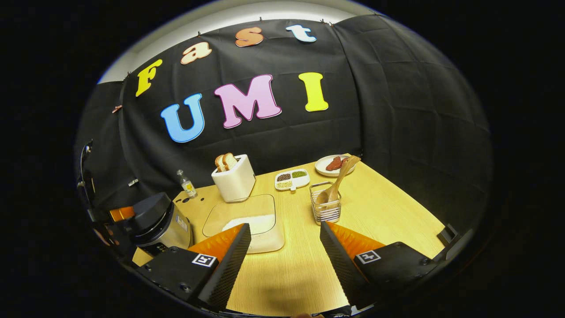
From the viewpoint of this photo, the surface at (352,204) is 16.0 inches away.
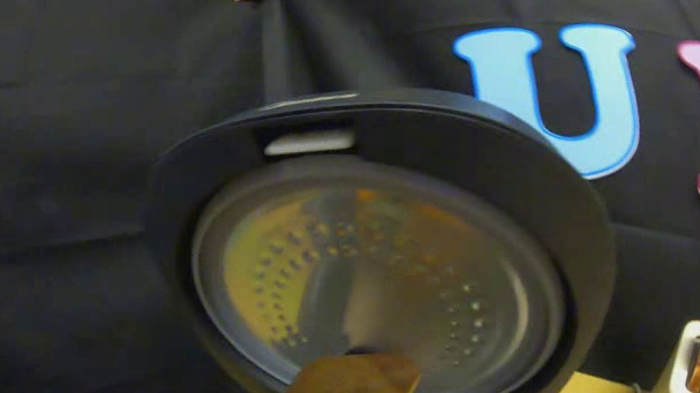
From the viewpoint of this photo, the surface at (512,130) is 4.1 inches away.
